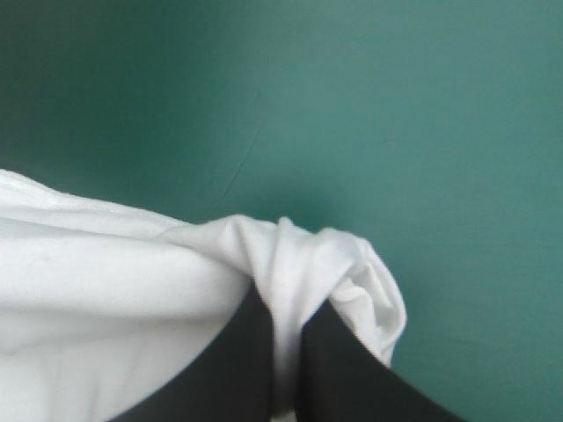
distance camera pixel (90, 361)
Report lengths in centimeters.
approx. 15.3 centimeters
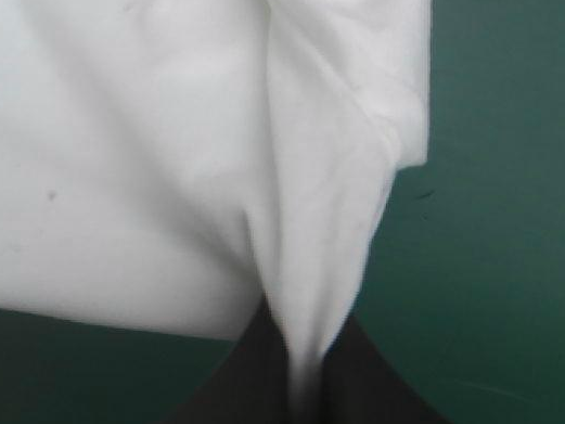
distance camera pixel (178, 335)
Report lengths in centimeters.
approx. 23.9 centimeters
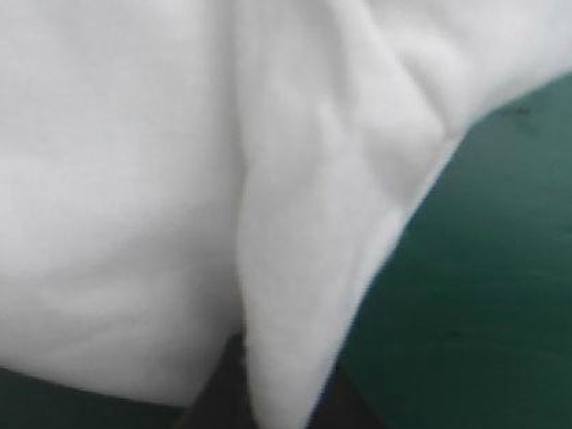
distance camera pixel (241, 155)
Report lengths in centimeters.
approx. 10.4 centimeters
